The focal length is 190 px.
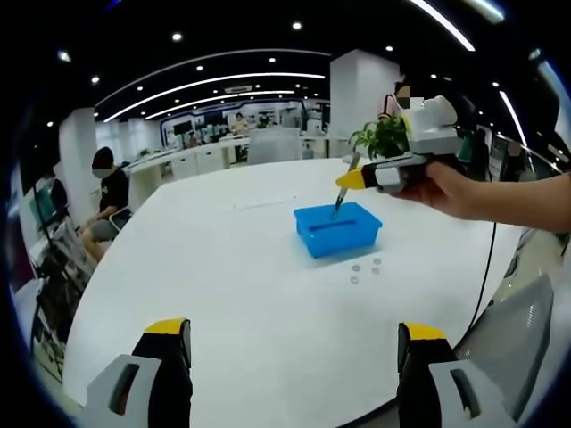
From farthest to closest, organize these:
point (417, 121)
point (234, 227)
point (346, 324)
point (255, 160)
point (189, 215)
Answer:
point (255, 160) → point (189, 215) → point (234, 227) → point (346, 324) → point (417, 121)

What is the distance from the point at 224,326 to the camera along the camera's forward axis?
0.804ft

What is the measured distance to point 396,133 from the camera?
0.564m

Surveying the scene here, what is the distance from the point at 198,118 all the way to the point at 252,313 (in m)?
5.474

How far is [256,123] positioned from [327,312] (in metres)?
5.456

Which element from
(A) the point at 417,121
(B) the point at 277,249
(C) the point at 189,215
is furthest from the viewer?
(C) the point at 189,215

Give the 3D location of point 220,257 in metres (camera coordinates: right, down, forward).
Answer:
(-0.159, 0.059, 0.380)

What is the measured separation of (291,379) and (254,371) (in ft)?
0.158

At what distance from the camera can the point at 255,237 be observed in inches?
17.29

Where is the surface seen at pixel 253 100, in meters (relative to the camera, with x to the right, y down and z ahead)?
(-1.142, -3.596, 4.242)

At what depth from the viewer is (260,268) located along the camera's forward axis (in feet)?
1.156

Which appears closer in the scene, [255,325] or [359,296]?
[255,325]

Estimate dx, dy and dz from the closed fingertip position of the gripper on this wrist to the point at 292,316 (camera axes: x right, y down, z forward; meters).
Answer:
(-0.008, 0.073, 0.147)

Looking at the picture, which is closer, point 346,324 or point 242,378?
point 242,378

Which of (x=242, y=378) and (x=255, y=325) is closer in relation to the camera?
(x=242, y=378)

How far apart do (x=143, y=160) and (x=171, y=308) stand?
451.4cm

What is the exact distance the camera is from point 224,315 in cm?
26.3

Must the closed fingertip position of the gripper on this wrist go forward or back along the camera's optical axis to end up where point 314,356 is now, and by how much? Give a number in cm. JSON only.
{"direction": "forward", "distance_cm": 9.2}

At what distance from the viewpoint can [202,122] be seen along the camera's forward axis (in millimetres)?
4005

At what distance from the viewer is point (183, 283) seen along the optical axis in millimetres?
314

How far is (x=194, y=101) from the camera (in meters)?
3.717

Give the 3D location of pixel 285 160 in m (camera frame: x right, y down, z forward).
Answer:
(-0.076, -0.584, 1.499)

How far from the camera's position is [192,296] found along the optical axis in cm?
28.9

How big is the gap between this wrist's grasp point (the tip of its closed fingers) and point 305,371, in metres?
0.142

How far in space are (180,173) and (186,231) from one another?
226.2cm

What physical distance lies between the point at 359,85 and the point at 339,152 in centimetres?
120.4

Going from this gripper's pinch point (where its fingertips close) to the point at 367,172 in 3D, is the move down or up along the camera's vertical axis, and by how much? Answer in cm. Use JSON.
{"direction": "up", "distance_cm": 13.4}
